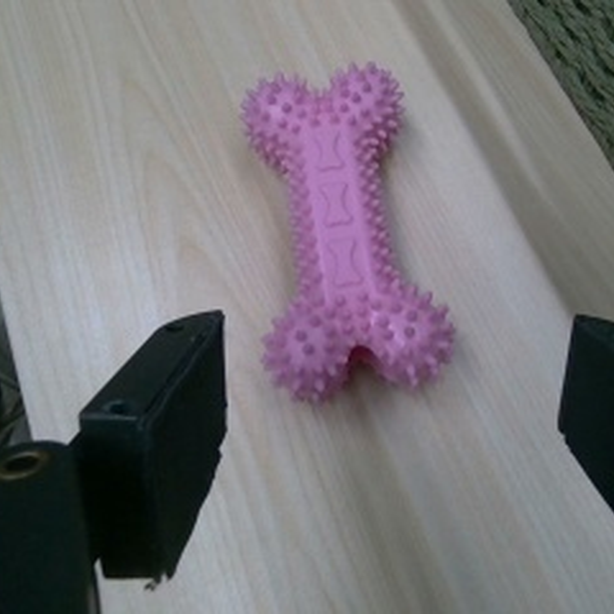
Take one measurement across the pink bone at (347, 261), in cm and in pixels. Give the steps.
True span: about 9.6 cm
Edges: (323, 89), (361, 360)
Apparent span = sqrt((361 - 323)^2 + (360 - 89)^2) = 274 px
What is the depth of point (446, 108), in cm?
22.1
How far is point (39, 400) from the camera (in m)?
0.189
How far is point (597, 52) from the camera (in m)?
0.198
